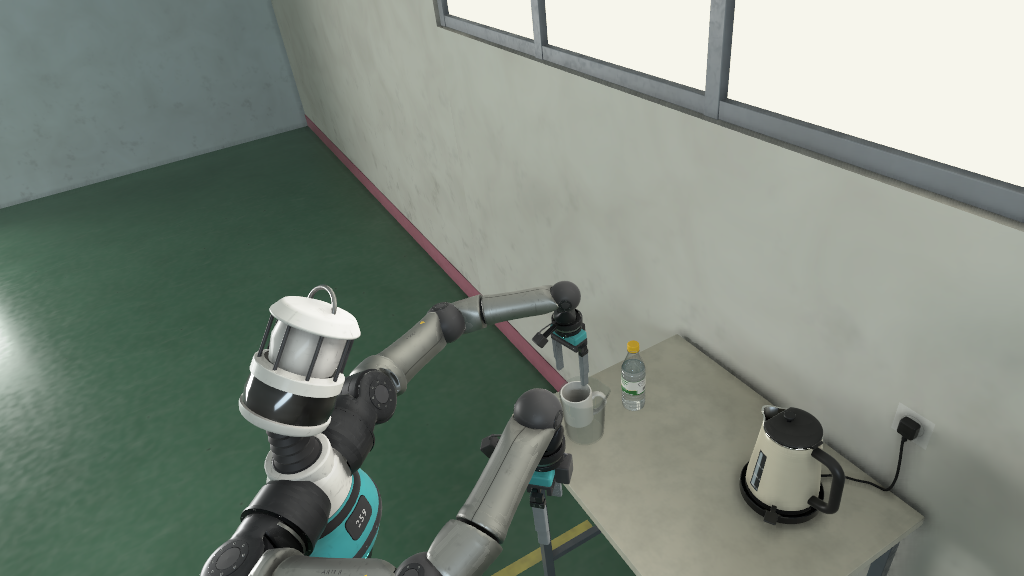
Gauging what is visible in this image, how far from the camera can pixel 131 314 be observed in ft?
13.545

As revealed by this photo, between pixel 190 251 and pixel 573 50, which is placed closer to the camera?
pixel 573 50

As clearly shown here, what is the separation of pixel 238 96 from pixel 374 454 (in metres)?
4.996

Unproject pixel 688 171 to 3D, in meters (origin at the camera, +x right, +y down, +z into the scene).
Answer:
(0.470, -0.310, 1.680)

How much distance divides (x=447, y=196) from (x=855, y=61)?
100.64 inches

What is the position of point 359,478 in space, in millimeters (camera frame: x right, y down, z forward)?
(-263, 329, 1088)

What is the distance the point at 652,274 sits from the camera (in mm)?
2009

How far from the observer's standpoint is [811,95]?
1.323 metres

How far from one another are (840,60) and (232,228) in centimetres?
474.9

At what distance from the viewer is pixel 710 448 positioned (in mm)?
1600

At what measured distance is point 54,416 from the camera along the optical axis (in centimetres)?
337.0

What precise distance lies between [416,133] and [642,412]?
2.450 metres

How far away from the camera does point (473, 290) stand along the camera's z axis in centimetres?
373.2

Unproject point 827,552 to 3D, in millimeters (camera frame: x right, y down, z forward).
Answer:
(671, 562, 1340)

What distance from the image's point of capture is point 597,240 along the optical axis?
2240 millimetres

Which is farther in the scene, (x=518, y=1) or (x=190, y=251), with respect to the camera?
(x=190, y=251)

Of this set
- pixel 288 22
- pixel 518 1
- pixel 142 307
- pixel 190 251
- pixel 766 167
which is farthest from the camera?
pixel 288 22

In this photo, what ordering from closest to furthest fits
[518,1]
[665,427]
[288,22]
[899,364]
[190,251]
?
[899,364]
[665,427]
[518,1]
[190,251]
[288,22]

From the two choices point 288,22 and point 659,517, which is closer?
point 659,517

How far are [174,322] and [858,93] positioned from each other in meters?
3.989

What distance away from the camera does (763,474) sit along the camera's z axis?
1.390 m

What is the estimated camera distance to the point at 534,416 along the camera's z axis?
863 mm

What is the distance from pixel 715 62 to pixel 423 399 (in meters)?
2.204
